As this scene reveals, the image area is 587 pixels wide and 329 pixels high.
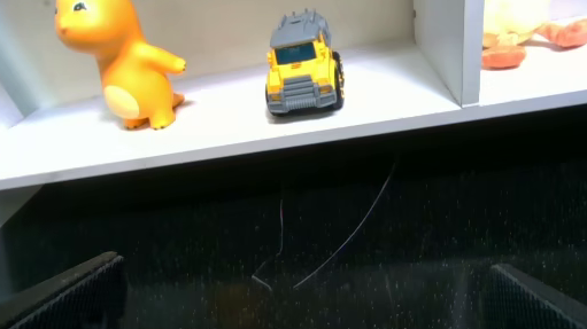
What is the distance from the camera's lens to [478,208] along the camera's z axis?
316mm

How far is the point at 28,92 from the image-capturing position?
51.7cm

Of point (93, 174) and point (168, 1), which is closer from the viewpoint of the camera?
point (93, 174)

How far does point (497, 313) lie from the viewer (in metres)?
0.091

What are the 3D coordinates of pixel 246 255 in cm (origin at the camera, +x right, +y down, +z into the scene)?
(-4.1, 8.0, 32.6)

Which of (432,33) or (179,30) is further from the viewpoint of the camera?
(179,30)

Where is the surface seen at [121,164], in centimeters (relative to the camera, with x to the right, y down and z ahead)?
(-15.6, 0.0, 33.3)

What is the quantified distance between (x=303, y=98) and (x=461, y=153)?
190 mm

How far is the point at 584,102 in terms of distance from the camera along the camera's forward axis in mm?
268

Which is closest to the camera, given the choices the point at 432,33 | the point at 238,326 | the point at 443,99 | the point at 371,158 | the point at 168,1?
the point at 238,326

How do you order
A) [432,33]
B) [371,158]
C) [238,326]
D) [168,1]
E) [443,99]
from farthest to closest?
1. [168,1]
2. [371,158]
3. [432,33]
4. [443,99]
5. [238,326]

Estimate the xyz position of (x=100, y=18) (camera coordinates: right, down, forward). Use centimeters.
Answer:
(-15.8, -12.0, 30.1)

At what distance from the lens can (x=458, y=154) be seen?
38.4cm

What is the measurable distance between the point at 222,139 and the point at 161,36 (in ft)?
0.739

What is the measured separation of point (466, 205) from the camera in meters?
0.320

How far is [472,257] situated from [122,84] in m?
0.330

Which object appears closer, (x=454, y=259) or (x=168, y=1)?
(x=454, y=259)

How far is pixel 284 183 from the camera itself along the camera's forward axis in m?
0.405

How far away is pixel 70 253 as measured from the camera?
0.379 meters

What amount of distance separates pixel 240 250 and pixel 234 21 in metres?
0.277

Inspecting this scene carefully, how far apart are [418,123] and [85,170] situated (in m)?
0.295

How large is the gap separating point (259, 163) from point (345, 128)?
6.97 inches

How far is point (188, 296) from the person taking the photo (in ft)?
0.982
